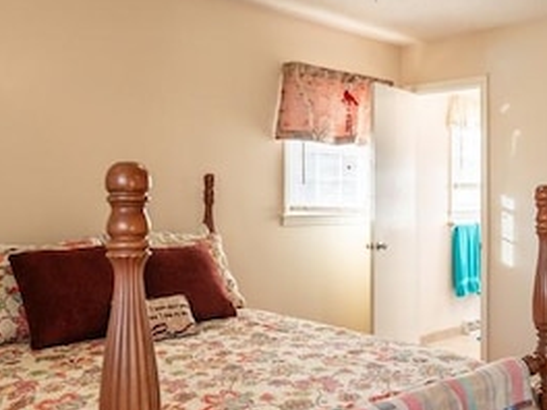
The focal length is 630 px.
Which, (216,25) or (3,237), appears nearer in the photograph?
(3,237)

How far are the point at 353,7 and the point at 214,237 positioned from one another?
1647mm

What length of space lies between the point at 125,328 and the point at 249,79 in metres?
2.94

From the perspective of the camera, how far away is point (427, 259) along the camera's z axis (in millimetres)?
5076

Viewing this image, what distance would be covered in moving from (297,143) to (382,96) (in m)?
0.67

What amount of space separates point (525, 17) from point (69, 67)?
2.72 meters

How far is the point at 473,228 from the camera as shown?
548 cm

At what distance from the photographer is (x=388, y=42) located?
466cm

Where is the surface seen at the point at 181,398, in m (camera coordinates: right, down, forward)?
(-0.25, 0.54, 1.80)

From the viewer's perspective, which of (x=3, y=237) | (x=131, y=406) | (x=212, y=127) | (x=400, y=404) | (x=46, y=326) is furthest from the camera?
(x=212, y=127)

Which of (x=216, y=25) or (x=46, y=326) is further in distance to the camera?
(x=216, y=25)

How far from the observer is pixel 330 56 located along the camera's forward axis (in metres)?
4.30

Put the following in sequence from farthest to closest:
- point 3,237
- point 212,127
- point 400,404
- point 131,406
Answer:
point 212,127 → point 3,237 → point 400,404 → point 131,406

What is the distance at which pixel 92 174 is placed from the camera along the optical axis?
3250 millimetres

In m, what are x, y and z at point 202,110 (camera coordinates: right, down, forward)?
(-0.39, -0.53, 3.65)

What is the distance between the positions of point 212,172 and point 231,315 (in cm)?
106

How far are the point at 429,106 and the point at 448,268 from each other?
4.64 ft

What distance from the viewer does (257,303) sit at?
12.8 ft

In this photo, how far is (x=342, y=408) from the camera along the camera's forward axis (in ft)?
5.56

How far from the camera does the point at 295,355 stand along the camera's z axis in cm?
228

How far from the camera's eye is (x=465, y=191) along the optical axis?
18.3 ft

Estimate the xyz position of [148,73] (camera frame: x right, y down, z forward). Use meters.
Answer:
(-0.65, -0.69, 3.45)

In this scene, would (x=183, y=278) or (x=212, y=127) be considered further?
(x=212, y=127)
